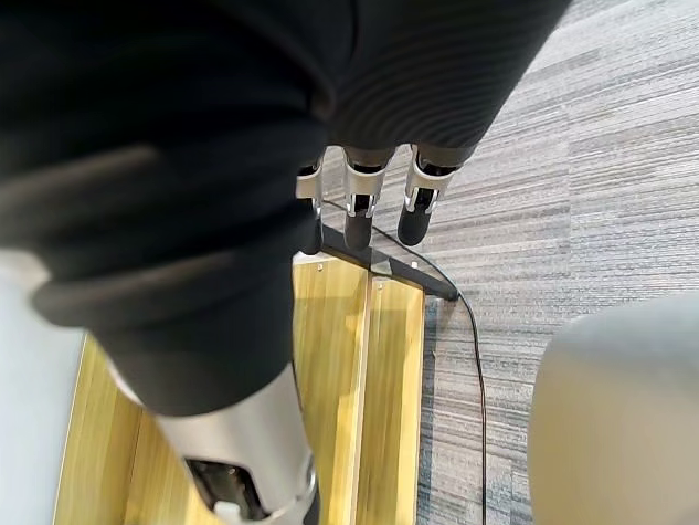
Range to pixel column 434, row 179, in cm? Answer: Approx. 12.4 cm
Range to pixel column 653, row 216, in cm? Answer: Approx. 46.5 cm
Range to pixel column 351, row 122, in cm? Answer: Approx. 7.1 cm
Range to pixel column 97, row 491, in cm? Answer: Approx. 36.5 cm
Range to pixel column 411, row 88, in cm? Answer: Approx. 6.3 cm
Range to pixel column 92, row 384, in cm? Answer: Approx. 37.1 cm
